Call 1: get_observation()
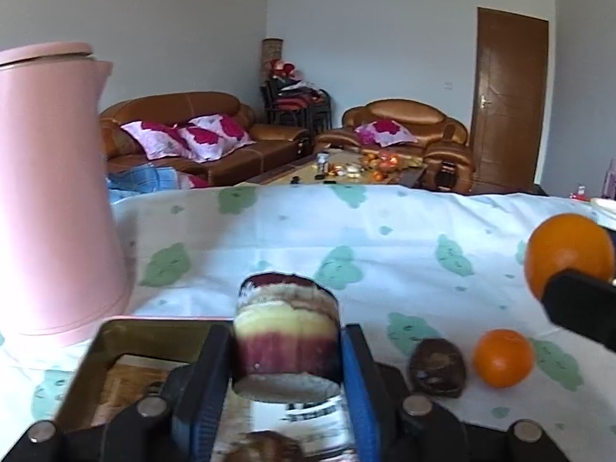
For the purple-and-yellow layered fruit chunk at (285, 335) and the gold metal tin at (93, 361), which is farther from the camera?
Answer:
gold metal tin
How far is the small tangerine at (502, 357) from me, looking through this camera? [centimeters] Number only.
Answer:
21.8
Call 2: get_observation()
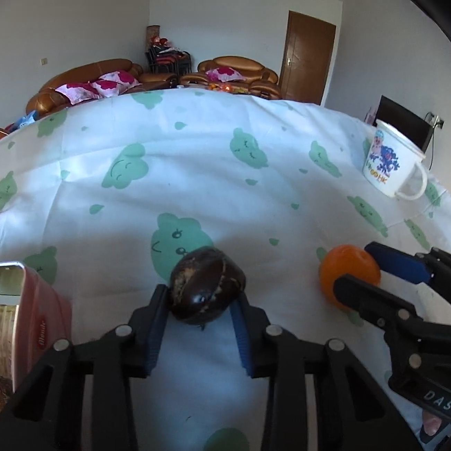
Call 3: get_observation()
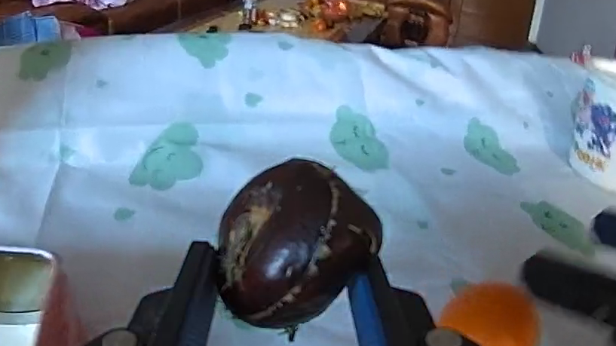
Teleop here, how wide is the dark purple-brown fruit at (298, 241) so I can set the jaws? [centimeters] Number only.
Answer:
4.1
